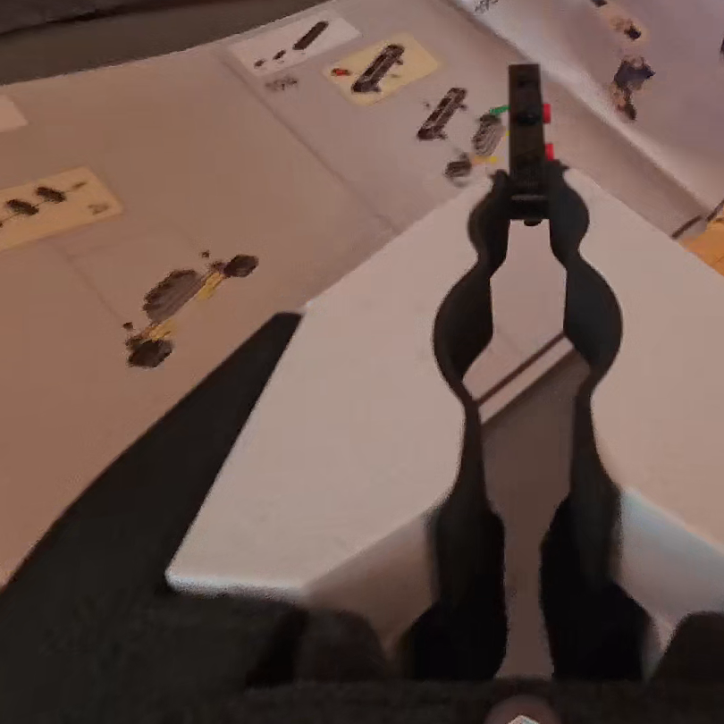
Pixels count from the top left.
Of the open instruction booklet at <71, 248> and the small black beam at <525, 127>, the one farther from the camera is the open instruction booklet.
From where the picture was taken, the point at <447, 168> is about 27.6 cm away.
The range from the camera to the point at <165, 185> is 25.5 cm.
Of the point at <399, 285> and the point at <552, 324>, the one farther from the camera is the point at <552, 324>.
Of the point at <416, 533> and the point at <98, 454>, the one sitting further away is the point at <98, 454>.
